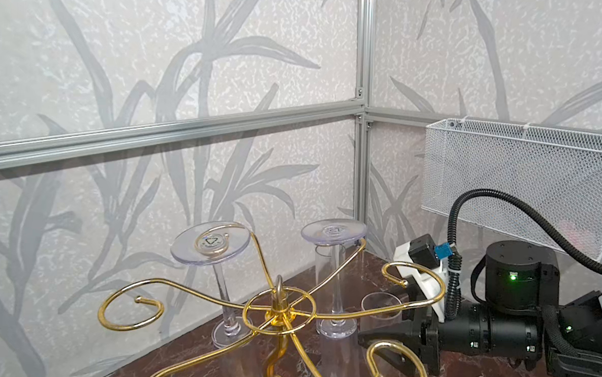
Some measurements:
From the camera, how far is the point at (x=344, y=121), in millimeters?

Approximately 956 mm.

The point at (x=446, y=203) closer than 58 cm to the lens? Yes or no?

no

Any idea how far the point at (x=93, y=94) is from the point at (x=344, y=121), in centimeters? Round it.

Estimated: 58 cm.

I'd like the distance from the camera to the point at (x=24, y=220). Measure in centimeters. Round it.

Approximately 56 cm.

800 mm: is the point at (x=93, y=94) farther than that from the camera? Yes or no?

no

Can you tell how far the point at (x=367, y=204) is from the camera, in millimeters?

About 1048 mm from the camera.

